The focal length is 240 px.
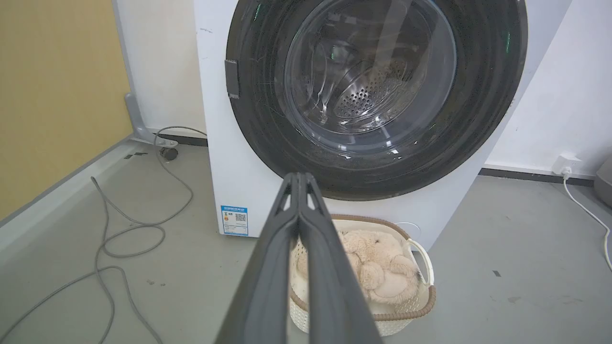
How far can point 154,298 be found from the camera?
0.534m

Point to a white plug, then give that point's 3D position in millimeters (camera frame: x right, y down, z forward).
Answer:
[564, 163], at (1251, -18, 1053)

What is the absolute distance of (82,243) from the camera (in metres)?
0.635

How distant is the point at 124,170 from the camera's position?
924 millimetres

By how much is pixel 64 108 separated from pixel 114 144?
0.245 m

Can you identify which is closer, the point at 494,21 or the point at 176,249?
the point at 494,21

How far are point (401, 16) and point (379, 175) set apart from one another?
0.298 metres

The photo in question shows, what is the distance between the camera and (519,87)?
416mm

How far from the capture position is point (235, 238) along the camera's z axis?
0.697m

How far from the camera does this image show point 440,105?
1.485 ft

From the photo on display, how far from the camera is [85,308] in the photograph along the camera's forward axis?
0.497 m

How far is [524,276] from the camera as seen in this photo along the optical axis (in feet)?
2.190

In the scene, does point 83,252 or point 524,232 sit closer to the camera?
point 83,252

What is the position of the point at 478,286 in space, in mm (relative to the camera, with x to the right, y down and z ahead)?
(489, 336, 633)

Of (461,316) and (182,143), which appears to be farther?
(182,143)

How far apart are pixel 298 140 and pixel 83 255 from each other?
66.5cm

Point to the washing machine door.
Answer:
(377, 91)

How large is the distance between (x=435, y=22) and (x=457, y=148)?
23.2cm

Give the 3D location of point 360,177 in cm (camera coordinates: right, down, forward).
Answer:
(12.2, 2.4, 50.8)
